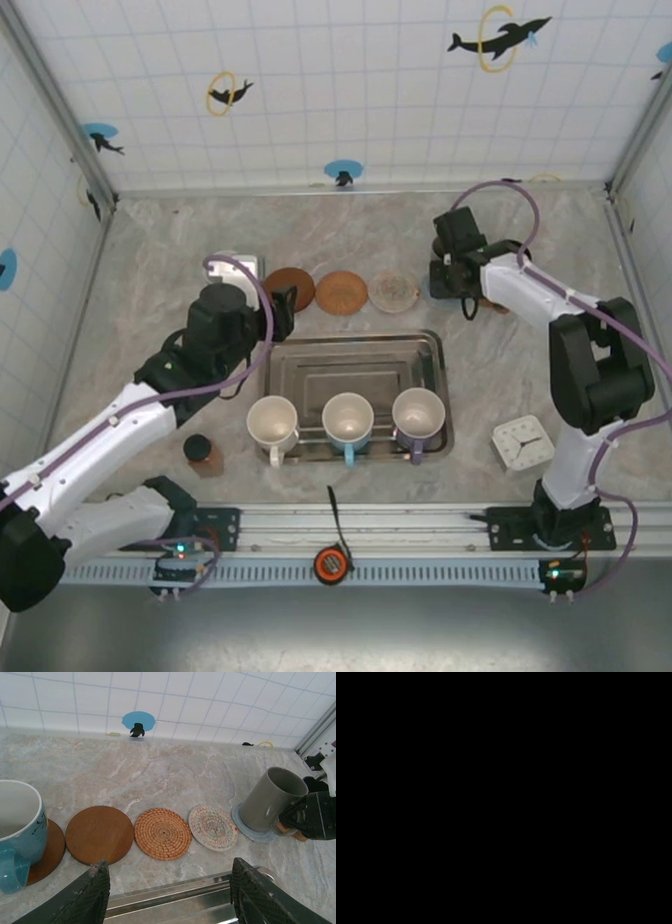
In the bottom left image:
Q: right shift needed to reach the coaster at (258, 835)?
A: yep
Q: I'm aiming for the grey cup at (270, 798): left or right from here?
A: right
